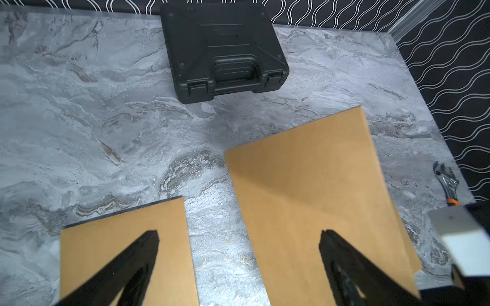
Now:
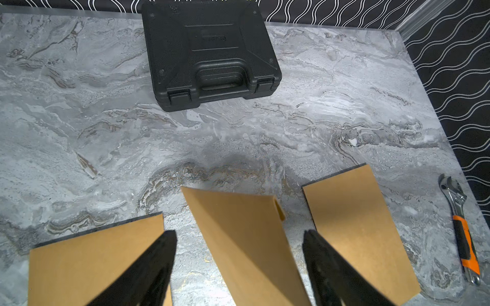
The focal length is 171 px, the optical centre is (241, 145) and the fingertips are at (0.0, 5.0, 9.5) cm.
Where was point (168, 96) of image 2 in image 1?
[187, 87]
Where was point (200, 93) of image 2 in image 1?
[216, 86]
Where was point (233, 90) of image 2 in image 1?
[245, 84]
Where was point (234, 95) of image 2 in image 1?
[246, 88]
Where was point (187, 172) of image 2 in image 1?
[204, 159]
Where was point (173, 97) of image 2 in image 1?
[192, 89]
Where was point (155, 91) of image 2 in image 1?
[176, 83]
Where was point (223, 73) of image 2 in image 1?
[236, 67]
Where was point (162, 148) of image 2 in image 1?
[180, 137]
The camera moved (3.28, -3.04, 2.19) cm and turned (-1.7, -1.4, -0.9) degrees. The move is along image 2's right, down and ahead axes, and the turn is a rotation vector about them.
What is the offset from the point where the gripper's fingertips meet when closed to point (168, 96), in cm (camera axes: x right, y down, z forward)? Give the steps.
Match in image 1: (187, 87)
Lens distortion: small
Without the rotation = (187, 87) rotated by (1.7, 1.4, 0.9) degrees = (192, 81)
Parallax in x = 192 − 168 = 24 px
Pixels from centre = 192 − 241 = -49 px
Depth = (focal length × move right − pixels from centre × move ahead) ÷ parallax = (171 × 3.28 − (-49) × 2.19) ÷ 24 = (560.88 − (-107.31)) ÷ 24 = 668.19 ÷ 24 = 27.8 cm
Right of the camera ≈ -11.9 cm
Down from the camera ≈ -7.4 cm
From the fingertips = (right, down, depth) − fingertips = (-11.9, -7.4, 27.8) − (0.0, 5.0, 9.5) = (-11.9, -12.4, 18.3) cm
Between the fingers? no
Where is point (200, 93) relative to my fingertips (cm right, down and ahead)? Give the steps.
Match in image 1: (216, 86)
Lens distortion: small
Without the rotation = (216, 86) rotated by (1.7, 1.4, 0.9) degrees = (221, 80)
Parallax in x = 221 − 200 = 21 px
Pixels from centre = 221 − 241 = -20 px
Depth = (focal length × move right − pixels from centre × move ahead) ÷ parallax = (171 × 3.28 − (-20) × 2.19) ÷ 21 = (560.88 − (-43.8)) ÷ 21 = 604.68 ÷ 21 = 28.8 cm
Right of the camera ≈ -6.8 cm
Down from the camera ≈ -8.1 cm
From the fingertips = (right, down, depth) − fingertips = (-6.8, -8.1, 28.8) − (0.0, 5.0, 9.5) = (-6.8, -13.1, 19.3) cm
Between the fingers? no
